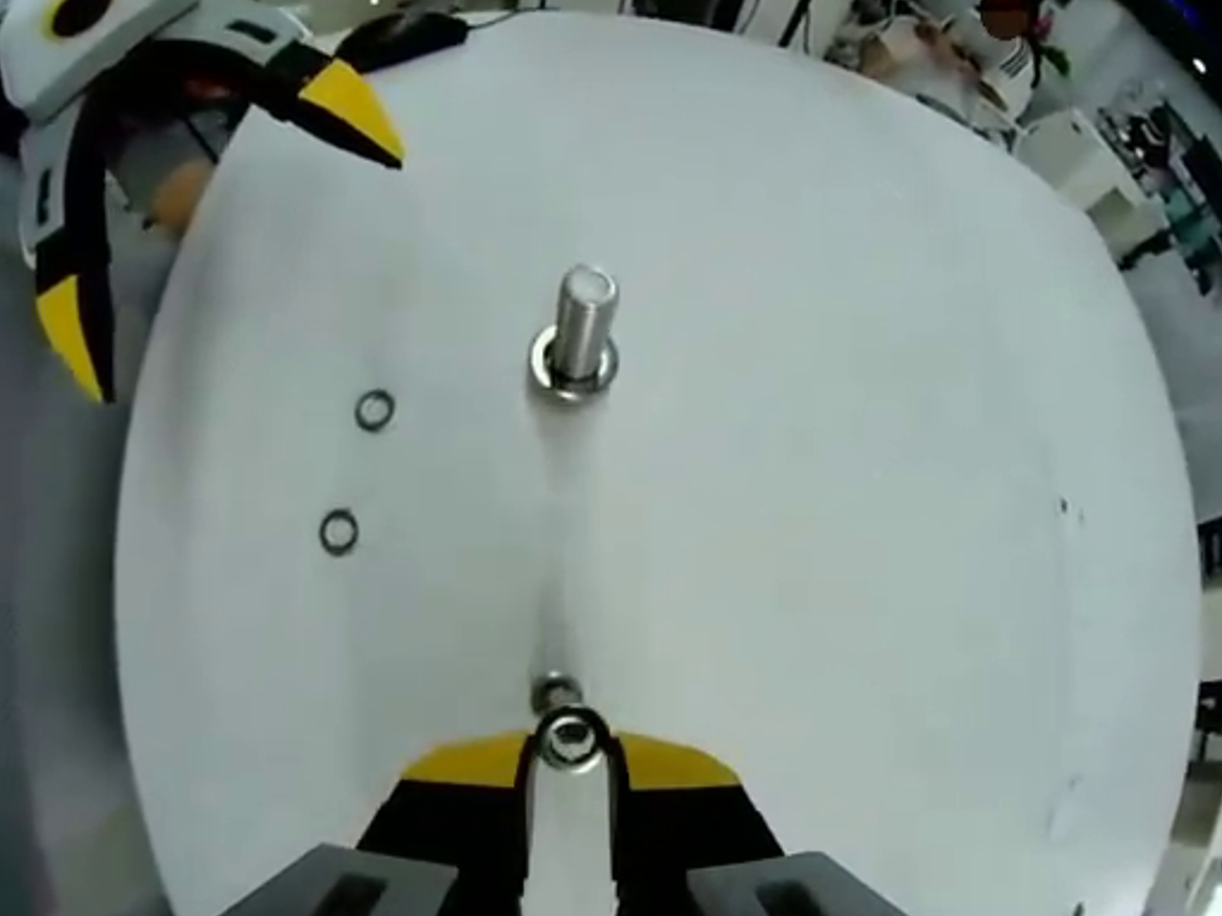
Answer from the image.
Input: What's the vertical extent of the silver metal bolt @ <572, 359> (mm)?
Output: 67 mm
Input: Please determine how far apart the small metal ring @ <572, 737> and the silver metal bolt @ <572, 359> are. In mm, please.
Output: 130 mm
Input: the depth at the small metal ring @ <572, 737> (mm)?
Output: 129 mm
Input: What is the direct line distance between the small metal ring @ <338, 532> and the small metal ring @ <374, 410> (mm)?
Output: 54 mm
